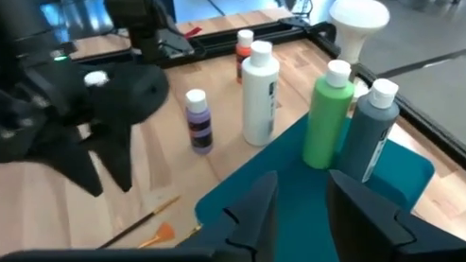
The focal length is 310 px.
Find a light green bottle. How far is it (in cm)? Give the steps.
Position in the image: (334, 88)
Endpoints: (310, 110), (344, 118)
Size in pixels = √((344 - 310)² + (118 - 110)²) = 35 px
Actual size ≈ 4.4 cm
Distance = focal length · actual size / size in pixels = 310 · 4.4 / 35 = 39.0 cm
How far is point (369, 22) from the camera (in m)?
0.462
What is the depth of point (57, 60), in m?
0.245
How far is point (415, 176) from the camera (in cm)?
41.7
